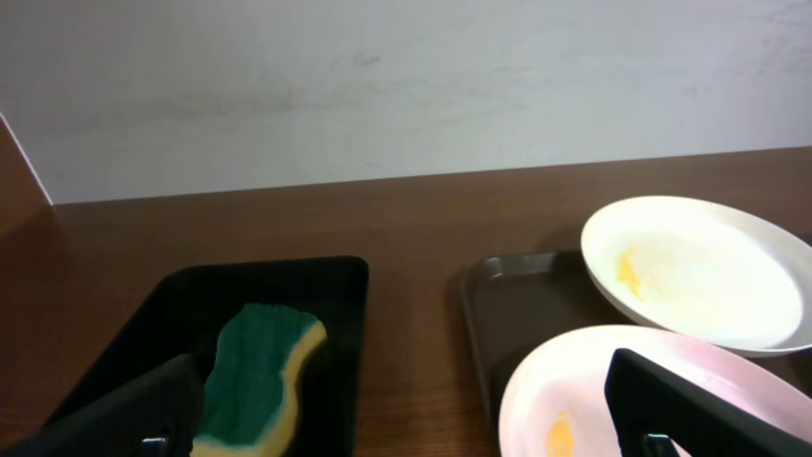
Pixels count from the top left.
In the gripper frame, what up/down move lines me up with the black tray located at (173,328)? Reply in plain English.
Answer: Move the gripper 6.3 in down.
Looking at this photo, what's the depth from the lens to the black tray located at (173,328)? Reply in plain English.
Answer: Maybe 13.9 in.
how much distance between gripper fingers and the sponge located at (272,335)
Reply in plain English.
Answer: Estimated at 9.1 in.
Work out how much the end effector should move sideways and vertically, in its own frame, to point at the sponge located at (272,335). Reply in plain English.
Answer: It's 3.9 in left and 5.1 in down in the gripper's frame.
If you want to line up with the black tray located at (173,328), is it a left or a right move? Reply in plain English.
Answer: Left, that's it.
